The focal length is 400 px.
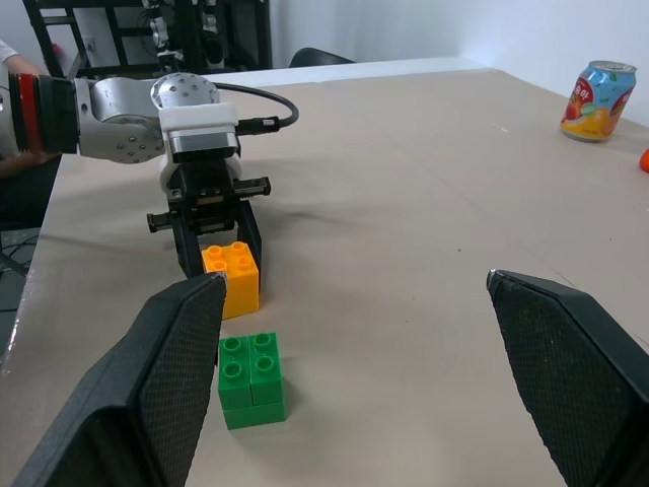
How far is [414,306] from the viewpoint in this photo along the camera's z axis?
11.14 inches

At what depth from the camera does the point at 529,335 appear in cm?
8.2

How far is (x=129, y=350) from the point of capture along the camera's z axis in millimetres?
63

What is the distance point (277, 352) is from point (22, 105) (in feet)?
0.792

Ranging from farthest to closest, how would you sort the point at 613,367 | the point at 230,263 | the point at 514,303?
the point at 230,263 > the point at 514,303 > the point at 613,367

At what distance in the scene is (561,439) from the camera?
7.3 centimetres

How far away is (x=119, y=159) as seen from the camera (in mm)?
323

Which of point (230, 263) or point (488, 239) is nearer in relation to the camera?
point (230, 263)

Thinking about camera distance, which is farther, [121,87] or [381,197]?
[381,197]

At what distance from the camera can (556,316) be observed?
0.073 meters

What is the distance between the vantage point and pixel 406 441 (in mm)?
207

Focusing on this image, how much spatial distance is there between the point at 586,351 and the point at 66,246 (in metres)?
0.371

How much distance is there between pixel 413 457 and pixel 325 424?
0.156ft

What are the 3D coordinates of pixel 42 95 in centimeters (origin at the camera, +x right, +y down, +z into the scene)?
(-19.2, -10.1, 27.5)

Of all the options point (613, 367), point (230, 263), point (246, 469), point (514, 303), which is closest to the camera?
point (613, 367)

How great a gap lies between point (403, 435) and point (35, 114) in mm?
313

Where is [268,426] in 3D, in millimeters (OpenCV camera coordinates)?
(-27, 99, 214)

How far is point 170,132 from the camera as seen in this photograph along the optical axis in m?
0.258

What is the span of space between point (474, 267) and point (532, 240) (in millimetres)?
76

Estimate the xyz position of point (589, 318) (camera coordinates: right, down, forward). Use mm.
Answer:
(47, 13, 69)

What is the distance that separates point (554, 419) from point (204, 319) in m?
0.071

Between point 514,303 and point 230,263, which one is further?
point 230,263

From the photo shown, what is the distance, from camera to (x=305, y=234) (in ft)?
1.145
